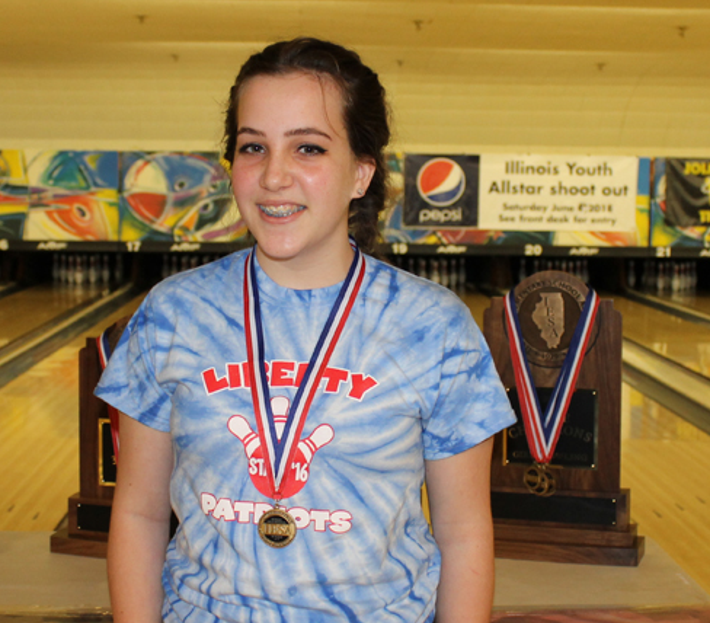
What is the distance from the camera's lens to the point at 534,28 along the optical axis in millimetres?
6331

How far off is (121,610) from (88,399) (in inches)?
38.2

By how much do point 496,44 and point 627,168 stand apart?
70.3 inches

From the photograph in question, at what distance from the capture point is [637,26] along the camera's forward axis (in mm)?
6271

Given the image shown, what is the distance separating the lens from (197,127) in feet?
26.8

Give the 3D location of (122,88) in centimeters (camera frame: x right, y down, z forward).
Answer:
(-199, -191, 792)

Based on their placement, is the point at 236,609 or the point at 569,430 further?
the point at 569,430

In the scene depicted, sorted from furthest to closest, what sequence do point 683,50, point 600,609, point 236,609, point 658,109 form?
point 658,109 → point 683,50 → point 600,609 → point 236,609

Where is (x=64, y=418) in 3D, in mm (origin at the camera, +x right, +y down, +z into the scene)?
(-1236, 456, 3967)

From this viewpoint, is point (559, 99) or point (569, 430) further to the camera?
point (559, 99)

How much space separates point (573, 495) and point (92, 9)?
499 cm

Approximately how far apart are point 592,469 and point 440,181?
588 centimetres

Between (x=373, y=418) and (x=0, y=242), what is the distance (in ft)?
23.4

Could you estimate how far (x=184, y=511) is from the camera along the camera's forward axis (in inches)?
41.3

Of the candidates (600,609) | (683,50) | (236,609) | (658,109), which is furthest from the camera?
(658,109)

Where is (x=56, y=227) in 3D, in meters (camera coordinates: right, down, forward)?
(-2.45, -0.69, 7.59)

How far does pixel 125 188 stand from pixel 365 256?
6.84 meters

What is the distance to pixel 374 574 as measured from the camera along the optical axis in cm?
102

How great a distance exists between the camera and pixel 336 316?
106cm

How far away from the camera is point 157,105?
8.05 meters

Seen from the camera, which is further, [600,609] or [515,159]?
[515,159]

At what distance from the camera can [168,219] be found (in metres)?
7.68

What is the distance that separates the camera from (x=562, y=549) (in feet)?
6.44
